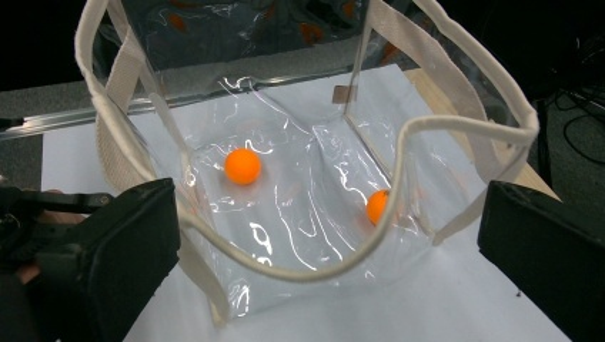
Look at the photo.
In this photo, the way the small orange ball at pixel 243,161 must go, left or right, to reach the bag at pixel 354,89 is right.
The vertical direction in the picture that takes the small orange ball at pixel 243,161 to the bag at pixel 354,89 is up.
